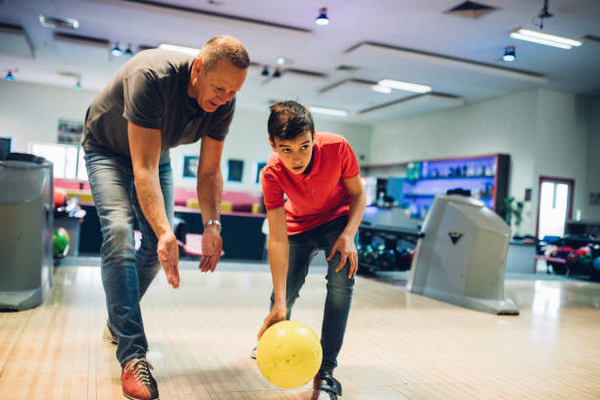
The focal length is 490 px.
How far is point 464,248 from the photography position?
4.03 metres

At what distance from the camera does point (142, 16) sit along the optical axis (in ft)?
22.2

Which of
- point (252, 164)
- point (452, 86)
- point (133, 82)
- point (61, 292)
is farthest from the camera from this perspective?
point (252, 164)

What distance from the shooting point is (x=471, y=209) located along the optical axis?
4094 mm

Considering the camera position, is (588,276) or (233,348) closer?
(233,348)

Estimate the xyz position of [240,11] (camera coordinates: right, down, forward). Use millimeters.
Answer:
(-811, -2582, 6645)

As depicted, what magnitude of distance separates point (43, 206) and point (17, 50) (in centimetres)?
740

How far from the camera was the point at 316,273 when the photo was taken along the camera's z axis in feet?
17.0

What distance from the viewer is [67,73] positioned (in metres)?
10.5

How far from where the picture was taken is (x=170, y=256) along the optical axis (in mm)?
1556

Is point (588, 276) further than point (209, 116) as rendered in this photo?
Yes

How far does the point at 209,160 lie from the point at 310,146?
532mm

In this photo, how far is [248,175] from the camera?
13500mm

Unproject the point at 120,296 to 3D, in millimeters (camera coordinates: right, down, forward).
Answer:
(-609, 327, 1646)

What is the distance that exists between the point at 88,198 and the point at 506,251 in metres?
5.81

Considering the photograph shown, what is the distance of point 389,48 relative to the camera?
7.57 meters

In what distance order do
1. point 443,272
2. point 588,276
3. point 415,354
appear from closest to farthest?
point 415,354 → point 443,272 → point 588,276

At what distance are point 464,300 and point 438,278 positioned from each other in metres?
0.36

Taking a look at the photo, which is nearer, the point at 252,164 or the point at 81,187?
the point at 81,187

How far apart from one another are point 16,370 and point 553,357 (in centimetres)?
249

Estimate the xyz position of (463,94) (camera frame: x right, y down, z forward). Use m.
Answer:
(3.40, -2.20, 10.12)

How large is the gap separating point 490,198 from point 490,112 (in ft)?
5.99

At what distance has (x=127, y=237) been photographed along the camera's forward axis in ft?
5.56
